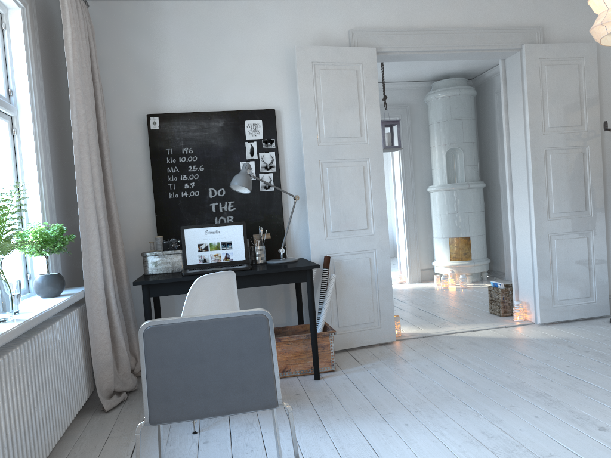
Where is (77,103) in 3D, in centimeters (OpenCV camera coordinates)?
(-133, -79, 308)

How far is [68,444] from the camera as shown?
2722mm

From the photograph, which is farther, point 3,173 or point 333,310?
point 333,310

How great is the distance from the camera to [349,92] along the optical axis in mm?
4075

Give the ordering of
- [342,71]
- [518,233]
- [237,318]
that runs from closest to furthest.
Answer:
[237,318]
[342,71]
[518,233]

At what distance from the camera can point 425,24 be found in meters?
4.28

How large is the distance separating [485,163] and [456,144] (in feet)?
2.53

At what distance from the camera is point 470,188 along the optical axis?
6.96 meters

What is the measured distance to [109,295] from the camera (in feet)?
10.6

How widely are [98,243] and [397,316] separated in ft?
8.02

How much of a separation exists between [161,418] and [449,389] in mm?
1914

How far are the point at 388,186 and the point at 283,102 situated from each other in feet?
25.4

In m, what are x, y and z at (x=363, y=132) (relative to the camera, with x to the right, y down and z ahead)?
(0.45, -0.83, 4.12)

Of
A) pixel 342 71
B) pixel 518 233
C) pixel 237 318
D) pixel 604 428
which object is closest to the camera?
pixel 237 318

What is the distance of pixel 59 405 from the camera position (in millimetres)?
2587

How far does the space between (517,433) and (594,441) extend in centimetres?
32

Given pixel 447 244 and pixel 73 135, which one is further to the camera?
pixel 447 244

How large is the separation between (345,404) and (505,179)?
4.92 metres

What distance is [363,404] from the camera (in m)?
2.97

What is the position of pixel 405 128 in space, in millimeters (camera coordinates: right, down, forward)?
(1396, -1540, 7389)

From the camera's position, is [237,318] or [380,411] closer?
[237,318]

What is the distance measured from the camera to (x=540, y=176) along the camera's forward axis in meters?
4.41

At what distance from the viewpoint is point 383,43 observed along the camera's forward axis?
13.7ft
